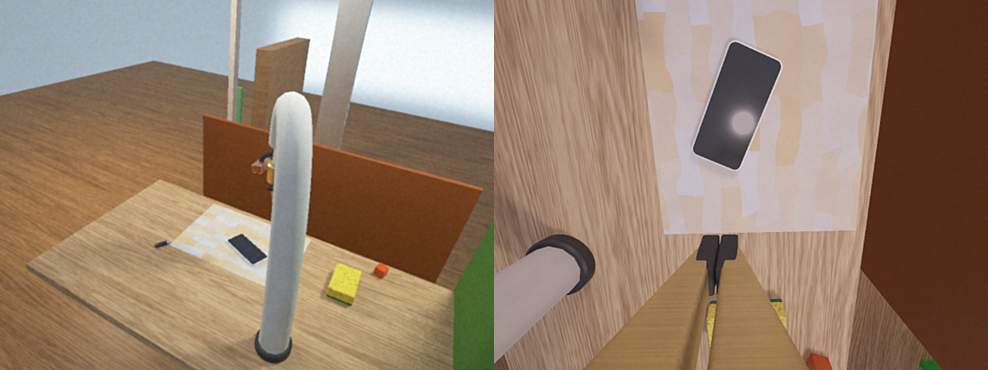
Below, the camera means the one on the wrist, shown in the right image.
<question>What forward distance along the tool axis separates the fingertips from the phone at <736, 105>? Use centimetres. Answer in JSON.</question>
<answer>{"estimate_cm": 18.1}</answer>
